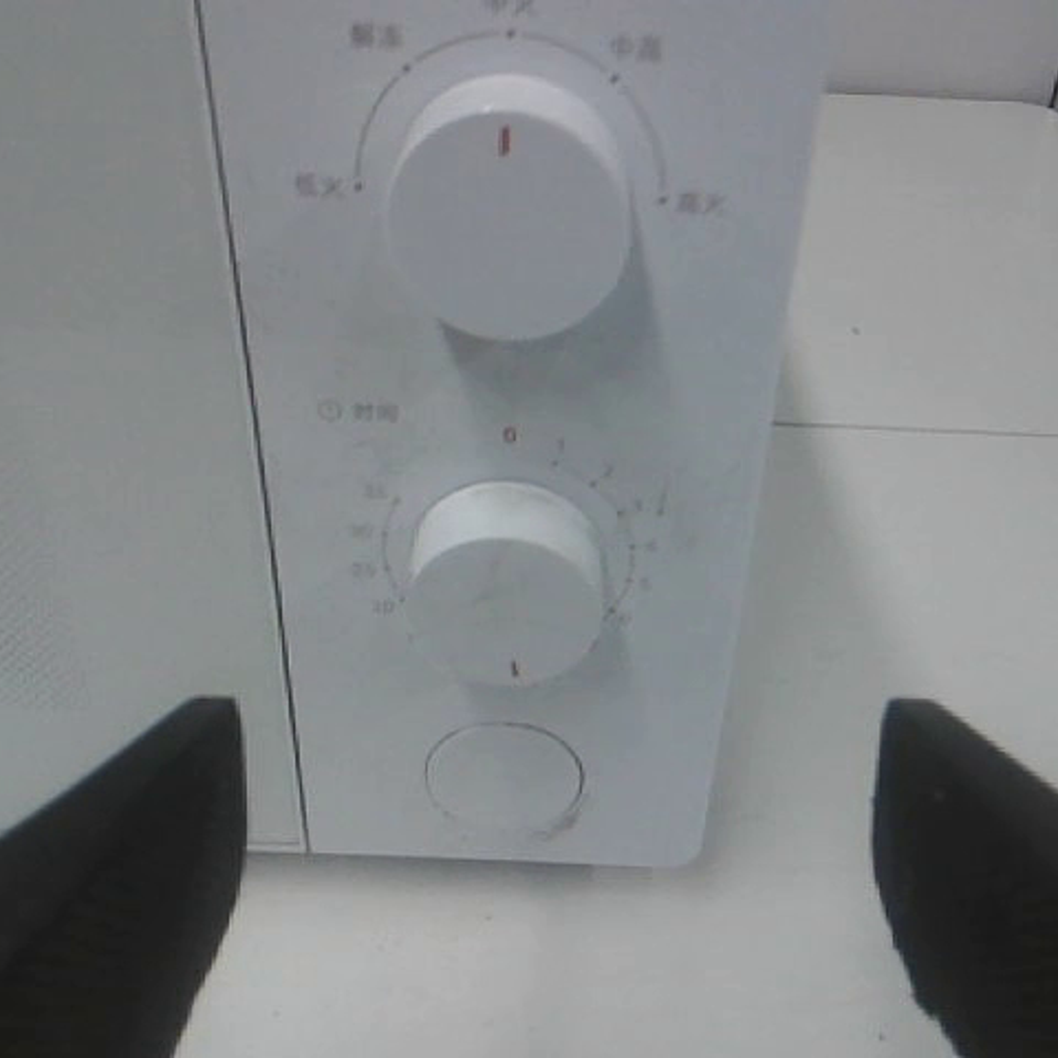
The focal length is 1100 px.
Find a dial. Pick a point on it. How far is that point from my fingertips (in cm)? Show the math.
Where the fingertips would meet: pixel (566, 771), depth: about 12.0 cm
Dial: pixel (508, 210), depth: about 16.5 cm
Forward = object depth - fingertip depth = 16.5 - 12.0 = 4.5 cm
Right of the fingertips: about -0.9 cm
Down from the fingertips: about -7.2 cm
Total distance = sqrt(forward^2 + right^2 + down^2) = sqrt(4.5^2 + (-0.9)^2 + (-7.2)^2) = 8.5 cm
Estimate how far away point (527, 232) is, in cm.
16.7
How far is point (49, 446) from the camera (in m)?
0.21
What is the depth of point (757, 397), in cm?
19.8
